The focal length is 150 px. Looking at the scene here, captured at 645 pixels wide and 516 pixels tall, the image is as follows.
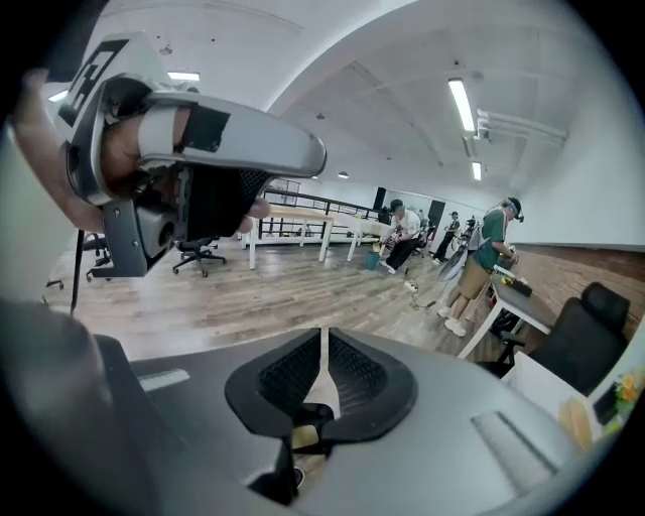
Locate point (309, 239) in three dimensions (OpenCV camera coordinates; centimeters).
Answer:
(-27.5, -34.2, 315.4)

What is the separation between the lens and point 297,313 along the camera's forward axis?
4.378 ft

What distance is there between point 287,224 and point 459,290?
113.78 inches

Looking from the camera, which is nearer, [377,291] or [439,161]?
[377,291]

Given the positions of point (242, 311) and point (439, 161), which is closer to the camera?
point (242, 311)

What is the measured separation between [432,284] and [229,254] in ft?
11.788

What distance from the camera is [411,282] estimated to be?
242.4 cm

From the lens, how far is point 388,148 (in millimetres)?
4518

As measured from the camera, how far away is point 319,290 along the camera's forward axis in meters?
1.745

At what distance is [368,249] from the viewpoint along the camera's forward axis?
147.40 inches

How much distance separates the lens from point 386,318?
1.489 m

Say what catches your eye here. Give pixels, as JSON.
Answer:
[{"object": "black bin", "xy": [299, 435]}]

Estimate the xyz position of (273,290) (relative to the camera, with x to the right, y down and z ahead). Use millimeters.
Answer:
(-528, 375, 1563)

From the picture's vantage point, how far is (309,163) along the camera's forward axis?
84 millimetres

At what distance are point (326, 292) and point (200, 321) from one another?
1.275 meters

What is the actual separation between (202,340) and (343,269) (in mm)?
2002

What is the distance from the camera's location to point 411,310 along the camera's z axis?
1.681m

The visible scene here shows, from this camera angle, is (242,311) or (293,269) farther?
(293,269)
